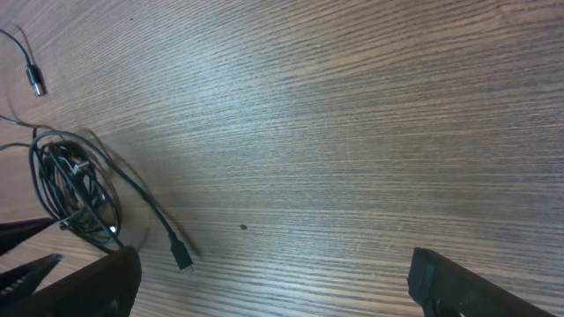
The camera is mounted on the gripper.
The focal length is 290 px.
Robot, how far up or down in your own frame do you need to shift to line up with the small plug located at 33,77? 2.2 centimeters up
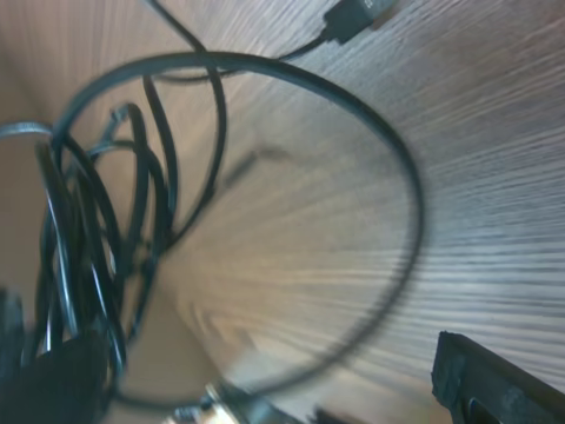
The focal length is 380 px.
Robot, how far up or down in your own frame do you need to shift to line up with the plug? 7.9 centimeters up
